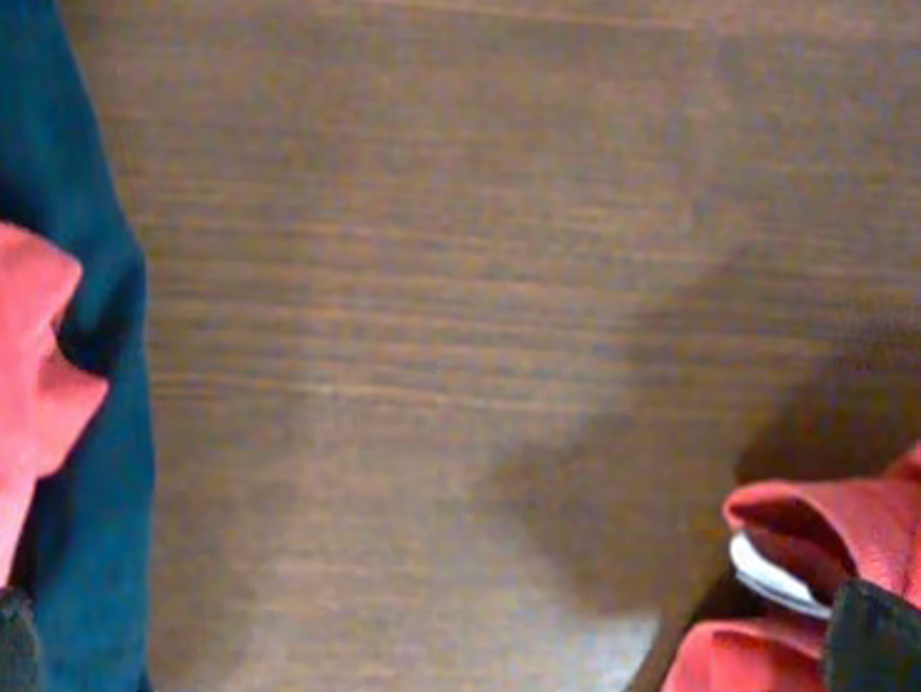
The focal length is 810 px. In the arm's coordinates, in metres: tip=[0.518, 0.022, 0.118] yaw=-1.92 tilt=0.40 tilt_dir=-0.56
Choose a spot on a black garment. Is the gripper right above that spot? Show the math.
Black garment: at (13, 126)
Where the gripper would land: (395, 435)
Error right in the picture ~ -0.082 m
Error up in the picture ~ 0.073 m
Picture right, in the arm's axes = (cos(yaw), sin(yaw)) = (cos(-1.92), sin(-1.92)) = (-0.342, -0.940)
Picture up, in the arm's axes = (-sin(yaw), cos(yaw)) = (0.940, -0.342)
Move = error right * picture right + error up * picture up = -0.082 * (-0.342, -0.940) + 0.073 * (0.940, -0.342) = (0.097, 0.052) m
Goal = tip + move = (0.518, 0.022) + (0.097, 0.052) = (0.615, 0.074) m
Length of the move = sqrt(0.097**2 + 0.052**2) = 0.110 m
Lined up (within 0.02 m)? 0.110 >= 0.02, so no
